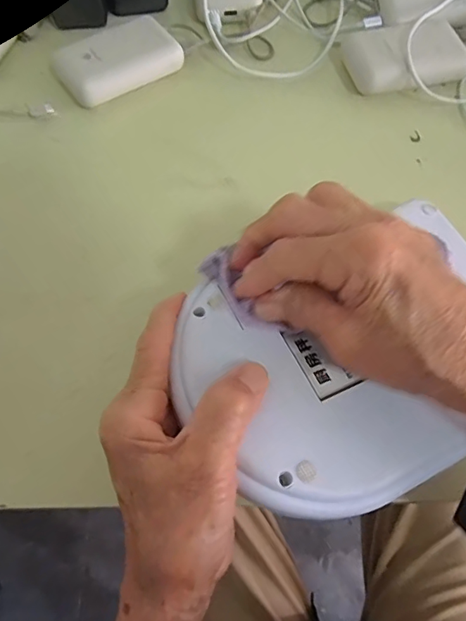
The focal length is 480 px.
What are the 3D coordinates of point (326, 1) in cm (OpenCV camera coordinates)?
(9.5, -31.3, 48.4)

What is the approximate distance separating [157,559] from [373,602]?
0.405 metres

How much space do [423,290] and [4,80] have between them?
1.366 feet

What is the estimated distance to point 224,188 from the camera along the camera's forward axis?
375 millimetres

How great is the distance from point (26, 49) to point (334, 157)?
307 millimetres

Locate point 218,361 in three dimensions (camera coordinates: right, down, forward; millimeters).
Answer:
(-8, 26, 247)

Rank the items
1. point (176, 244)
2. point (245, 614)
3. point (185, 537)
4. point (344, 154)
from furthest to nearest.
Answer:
point (245, 614), point (344, 154), point (176, 244), point (185, 537)

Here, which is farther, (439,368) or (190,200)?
(190,200)

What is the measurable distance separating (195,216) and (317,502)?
0.727ft

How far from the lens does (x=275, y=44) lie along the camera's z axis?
1.489ft

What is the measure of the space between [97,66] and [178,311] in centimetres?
26.3

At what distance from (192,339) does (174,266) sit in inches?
4.09

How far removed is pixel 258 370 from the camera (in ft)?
0.776

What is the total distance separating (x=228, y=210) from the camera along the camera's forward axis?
36.5cm

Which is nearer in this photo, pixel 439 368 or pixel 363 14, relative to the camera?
pixel 439 368

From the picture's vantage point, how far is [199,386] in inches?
9.45

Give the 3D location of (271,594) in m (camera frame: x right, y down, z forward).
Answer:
(0.038, 0.281, 0.471)

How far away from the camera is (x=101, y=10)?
441 mm

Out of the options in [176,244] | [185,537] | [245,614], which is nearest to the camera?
[185,537]

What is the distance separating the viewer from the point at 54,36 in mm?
455

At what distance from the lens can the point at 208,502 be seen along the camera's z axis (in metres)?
0.203

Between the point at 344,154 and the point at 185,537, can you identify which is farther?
the point at 344,154

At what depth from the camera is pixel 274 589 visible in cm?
47.6
